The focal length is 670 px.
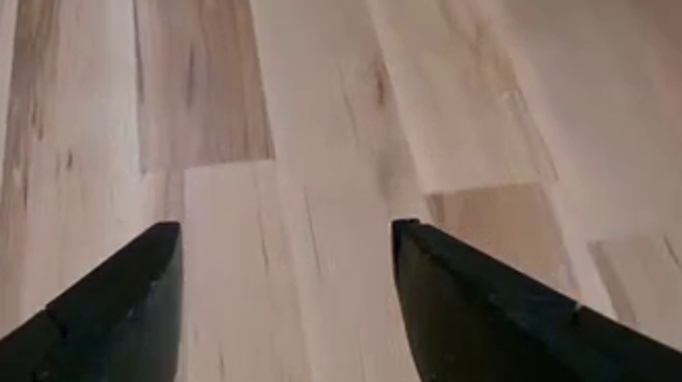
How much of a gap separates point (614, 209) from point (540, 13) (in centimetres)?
8.1

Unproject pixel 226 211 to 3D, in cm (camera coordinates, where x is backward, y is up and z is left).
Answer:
(-20.7, -0.6, 3.6)

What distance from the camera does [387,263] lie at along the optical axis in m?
0.20

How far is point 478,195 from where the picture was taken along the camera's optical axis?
0.22 m

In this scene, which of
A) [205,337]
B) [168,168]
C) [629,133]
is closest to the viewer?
[205,337]

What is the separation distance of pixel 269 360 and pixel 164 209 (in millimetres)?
56

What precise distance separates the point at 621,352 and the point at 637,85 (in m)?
0.20

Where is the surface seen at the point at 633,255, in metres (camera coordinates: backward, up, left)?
(-0.216, -0.018, -0.084)

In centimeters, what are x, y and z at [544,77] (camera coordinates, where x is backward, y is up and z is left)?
(-24.5, 4.0, -6.9)

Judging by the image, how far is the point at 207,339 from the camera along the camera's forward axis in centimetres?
18.8

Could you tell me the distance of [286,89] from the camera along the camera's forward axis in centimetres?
23.0

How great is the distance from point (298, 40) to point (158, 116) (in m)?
0.06

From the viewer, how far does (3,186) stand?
0.20m

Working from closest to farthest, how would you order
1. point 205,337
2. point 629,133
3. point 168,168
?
point 205,337
point 168,168
point 629,133

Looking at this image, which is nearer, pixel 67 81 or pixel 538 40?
pixel 67 81

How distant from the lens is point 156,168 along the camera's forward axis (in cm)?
21.1

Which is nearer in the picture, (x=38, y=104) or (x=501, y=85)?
(x=38, y=104)

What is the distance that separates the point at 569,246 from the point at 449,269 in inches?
5.33

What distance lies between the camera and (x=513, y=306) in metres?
0.08

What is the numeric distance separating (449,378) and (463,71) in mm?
167

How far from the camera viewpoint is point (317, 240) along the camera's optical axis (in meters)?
0.21

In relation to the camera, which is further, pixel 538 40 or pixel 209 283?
pixel 538 40

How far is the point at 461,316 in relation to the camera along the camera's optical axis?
87mm
